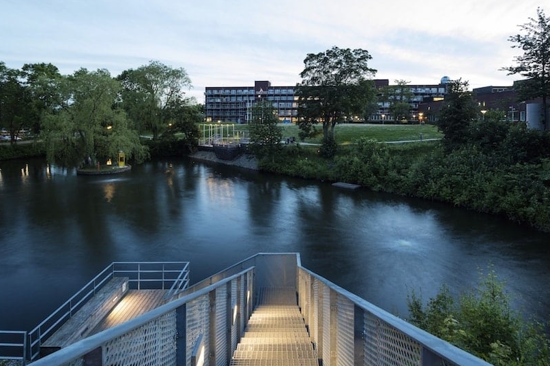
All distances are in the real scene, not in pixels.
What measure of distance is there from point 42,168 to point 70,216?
2503cm

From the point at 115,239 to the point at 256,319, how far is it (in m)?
12.4

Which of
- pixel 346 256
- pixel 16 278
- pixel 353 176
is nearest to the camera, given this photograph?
pixel 16 278

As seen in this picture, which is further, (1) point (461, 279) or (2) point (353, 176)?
(2) point (353, 176)

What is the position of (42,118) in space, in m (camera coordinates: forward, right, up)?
(38.27, -21.91, 6.04)

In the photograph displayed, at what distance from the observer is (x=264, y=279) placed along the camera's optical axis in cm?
1276

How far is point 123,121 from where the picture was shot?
40.7 meters

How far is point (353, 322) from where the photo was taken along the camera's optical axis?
2.81 metres

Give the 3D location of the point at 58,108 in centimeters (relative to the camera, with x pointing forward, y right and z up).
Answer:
(4050, -2163, 742)

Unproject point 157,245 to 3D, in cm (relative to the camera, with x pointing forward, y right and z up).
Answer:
(1800, -527, -279)

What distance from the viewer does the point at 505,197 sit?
23.2 m

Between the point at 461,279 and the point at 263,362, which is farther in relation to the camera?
the point at 461,279

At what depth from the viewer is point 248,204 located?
89.4ft

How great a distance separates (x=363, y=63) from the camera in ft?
138

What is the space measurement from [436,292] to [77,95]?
123ft

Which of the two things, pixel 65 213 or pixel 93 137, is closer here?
pixel 65 213

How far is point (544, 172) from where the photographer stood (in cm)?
2306

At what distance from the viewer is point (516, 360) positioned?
20.3 feet

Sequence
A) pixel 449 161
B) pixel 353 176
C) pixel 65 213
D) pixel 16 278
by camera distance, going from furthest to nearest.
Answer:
pixel 353 176, pixel 449 161, pixel 65 213, pixel 16 278

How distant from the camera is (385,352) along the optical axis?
2.26 metres

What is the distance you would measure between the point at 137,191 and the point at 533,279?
2634 centimetres

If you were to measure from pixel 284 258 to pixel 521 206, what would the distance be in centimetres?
1659

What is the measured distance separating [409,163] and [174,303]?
32.6 m
